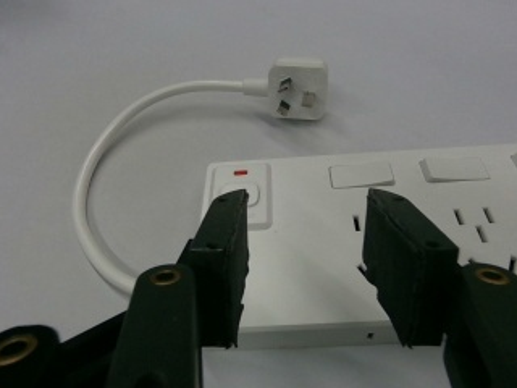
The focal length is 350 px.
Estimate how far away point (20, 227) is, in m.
0.20
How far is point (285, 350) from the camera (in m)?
0.15
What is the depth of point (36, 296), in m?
0.17
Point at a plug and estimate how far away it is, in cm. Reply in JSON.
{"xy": [298, 75], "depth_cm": 21.1}
